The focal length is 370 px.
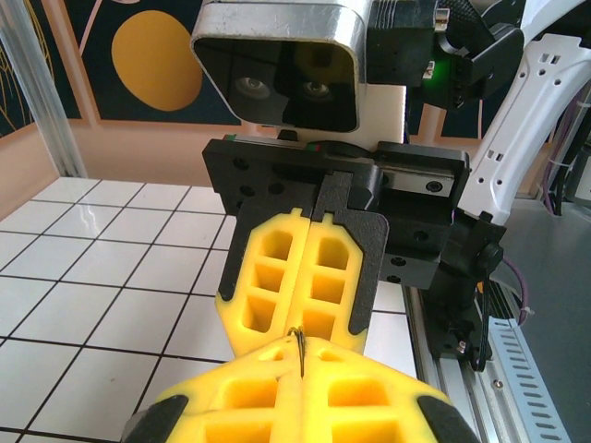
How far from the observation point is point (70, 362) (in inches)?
16.71

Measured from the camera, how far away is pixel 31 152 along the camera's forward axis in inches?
29.42

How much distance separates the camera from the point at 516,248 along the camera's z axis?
599 millimetres

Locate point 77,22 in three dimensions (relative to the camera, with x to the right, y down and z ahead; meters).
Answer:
(-0.399, -0.371, 0.666)

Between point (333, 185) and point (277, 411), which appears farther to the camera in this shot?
point (333, 185)

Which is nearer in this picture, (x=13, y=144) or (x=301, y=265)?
(x=301, y=265)

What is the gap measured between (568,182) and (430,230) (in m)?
0.718

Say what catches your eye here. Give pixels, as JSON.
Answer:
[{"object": "wire", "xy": [301, 349]}]

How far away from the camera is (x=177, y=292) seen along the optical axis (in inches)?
20.32

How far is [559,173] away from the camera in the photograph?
0.675 m

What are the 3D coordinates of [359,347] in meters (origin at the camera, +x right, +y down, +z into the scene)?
(0.020, 0.037, 0.108)

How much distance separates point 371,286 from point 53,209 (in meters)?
0.749

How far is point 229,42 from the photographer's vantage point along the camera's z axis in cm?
9.3

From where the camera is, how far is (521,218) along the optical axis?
669 millimetres

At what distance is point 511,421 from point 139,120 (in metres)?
0.795

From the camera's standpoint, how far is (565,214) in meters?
0.679

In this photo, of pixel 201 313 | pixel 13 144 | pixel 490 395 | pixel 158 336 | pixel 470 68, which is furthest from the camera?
pixel 13 144

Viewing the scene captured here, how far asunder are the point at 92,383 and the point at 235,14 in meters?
0.442
